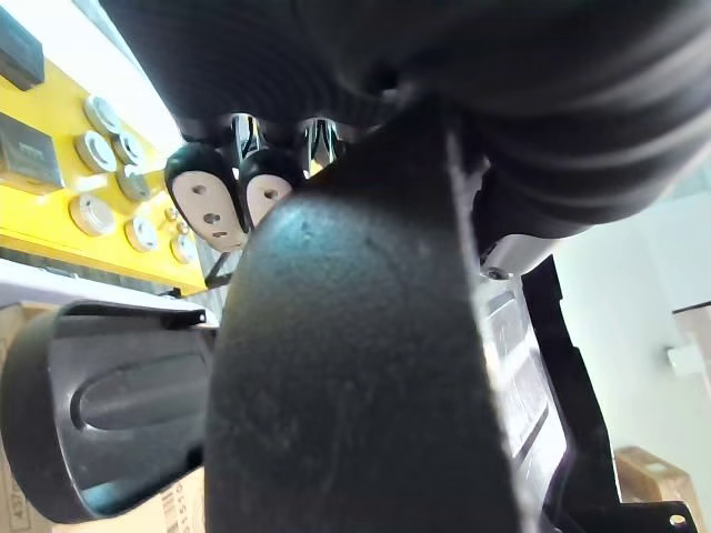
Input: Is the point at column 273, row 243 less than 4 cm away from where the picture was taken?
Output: No
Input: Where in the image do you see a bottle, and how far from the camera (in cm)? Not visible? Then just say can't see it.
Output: can't see it
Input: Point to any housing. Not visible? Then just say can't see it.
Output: column 367, row 378
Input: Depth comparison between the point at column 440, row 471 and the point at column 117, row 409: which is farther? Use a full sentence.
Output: Of the two, the point at column 440, row 471 and the point at column 117, row 409, the farther is the point at column 117, row 409.
